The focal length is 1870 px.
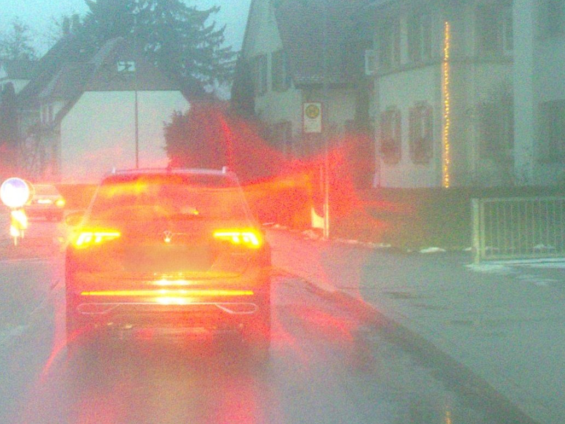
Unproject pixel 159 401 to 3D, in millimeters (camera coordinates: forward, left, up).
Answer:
(15447, 1009, -1548)

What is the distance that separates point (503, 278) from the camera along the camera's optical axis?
85.9 feet

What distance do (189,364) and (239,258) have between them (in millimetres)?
965

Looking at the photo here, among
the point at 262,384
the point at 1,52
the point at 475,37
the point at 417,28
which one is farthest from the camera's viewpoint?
the point at 417,28

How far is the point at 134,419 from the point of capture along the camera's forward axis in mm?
15389

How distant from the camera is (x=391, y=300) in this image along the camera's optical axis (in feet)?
72.5

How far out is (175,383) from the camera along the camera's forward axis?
50.7 feet

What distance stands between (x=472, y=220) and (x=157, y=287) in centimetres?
1968

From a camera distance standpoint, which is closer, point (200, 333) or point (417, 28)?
point (200, 333)

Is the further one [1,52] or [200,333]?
[1,52]

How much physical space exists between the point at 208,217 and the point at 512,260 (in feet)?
51.9

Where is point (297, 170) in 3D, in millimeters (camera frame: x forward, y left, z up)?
(68574, -559, 1507)

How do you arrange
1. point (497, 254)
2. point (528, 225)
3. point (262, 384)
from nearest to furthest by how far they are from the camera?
1. point (262, 384)
2. point (497, 254)
3. point (528, 225)

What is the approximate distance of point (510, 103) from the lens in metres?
51.9

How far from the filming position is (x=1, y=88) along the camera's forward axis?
38.8m

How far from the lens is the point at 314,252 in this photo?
15.5m

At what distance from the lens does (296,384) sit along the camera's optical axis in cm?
1436

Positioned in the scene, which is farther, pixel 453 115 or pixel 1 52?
pixel 453 115

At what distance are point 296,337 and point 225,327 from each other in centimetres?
60

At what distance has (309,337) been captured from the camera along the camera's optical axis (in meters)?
15.6

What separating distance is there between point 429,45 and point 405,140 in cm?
429

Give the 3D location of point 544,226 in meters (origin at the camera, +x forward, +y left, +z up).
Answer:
(34.94, -4.89, -0.26)

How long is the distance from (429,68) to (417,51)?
1.43 m
